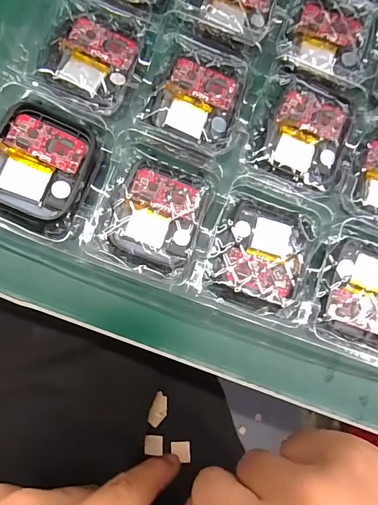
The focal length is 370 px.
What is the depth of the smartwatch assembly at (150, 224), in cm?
15.8
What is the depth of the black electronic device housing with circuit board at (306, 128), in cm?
16.7
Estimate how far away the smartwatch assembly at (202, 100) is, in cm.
16.5
